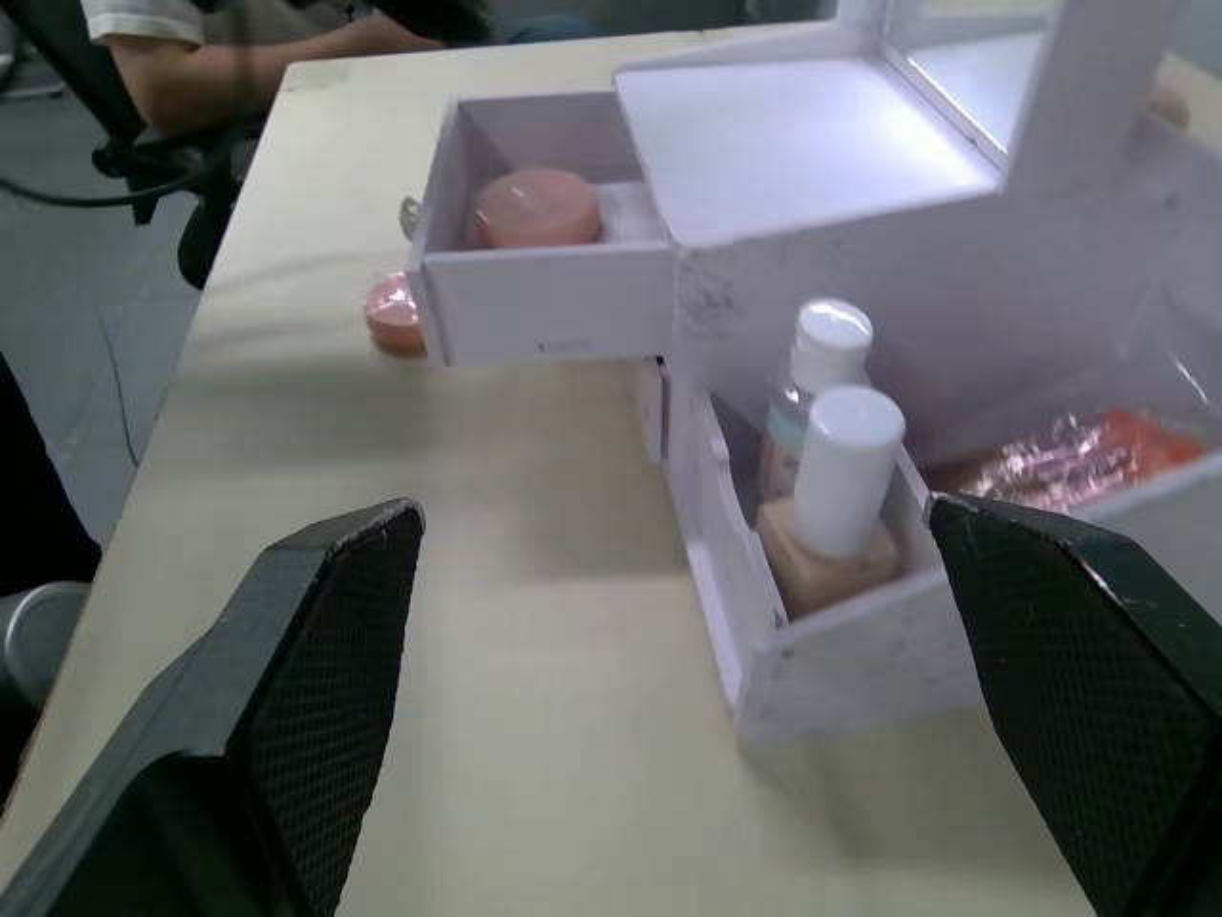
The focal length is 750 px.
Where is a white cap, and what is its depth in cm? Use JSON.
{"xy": [854, 434], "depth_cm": 18.8}
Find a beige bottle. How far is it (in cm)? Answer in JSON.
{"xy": [829, 549], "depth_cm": 20.7}
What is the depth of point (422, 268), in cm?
25.7
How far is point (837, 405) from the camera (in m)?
0.195
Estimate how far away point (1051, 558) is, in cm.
7.6
